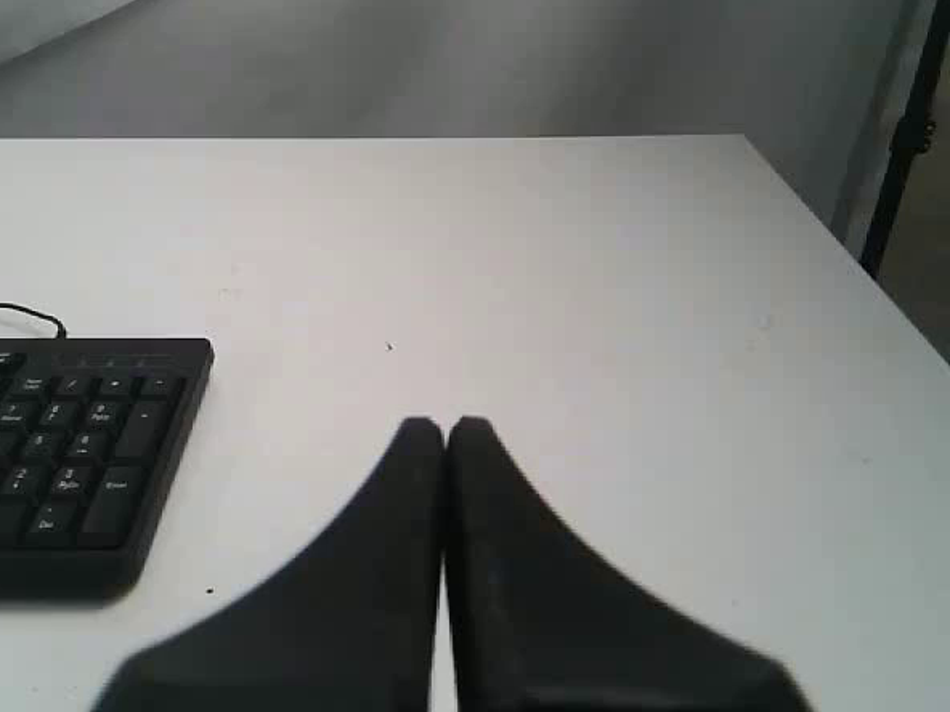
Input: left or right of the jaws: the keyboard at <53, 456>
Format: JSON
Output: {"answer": "left"}
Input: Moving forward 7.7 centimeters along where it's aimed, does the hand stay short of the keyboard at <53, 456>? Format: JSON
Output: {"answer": true}
